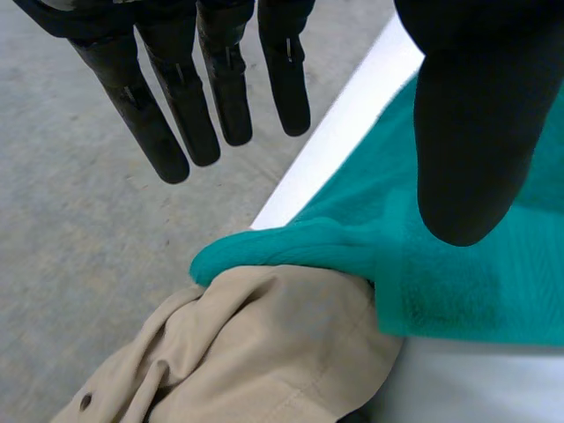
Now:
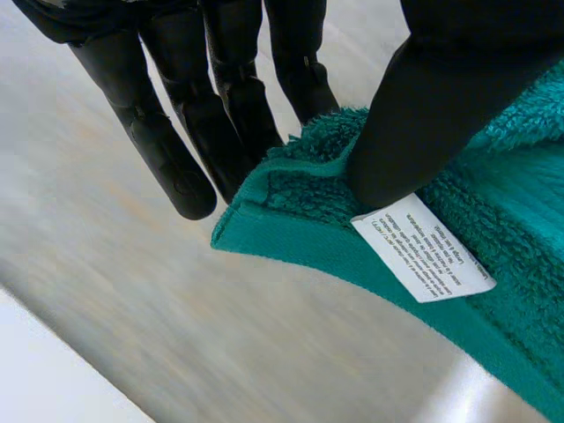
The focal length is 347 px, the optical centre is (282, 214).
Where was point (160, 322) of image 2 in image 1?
out of view
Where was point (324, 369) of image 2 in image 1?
[62, 285]
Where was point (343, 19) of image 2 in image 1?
out of view
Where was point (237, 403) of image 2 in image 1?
out of view
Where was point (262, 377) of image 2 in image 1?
out of view
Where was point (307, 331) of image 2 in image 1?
[33, 245]
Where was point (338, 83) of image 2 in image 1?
out of view
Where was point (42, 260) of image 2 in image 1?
out of view
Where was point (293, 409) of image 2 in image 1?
[24, 335]
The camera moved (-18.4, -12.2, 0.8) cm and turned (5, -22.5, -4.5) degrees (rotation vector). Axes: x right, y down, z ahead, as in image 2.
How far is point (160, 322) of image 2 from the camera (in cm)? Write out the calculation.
In image 1: out of view, so can't triangulate
Depth ≈ 54.6 cm
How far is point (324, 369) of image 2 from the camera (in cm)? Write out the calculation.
In image 1: (62, 285)
Lens distortion: small
Corrected for the turn = (62, 285) rotated by (-5, 22.5, 4.5) degrees = (214, 294)
Disparity in x = 214 - 324 = -110 px
Pixels from centre = 214 - 282 = -68 px
Depth = (focal length × move right - pixels from centre × move ahead) / disparity = (347 × (-18.4) - (-68) × 0.8) / (-110) = (-6384.8 - (-54.4)) / (-110) = -6330.4 / (-110) = 57.5 cm
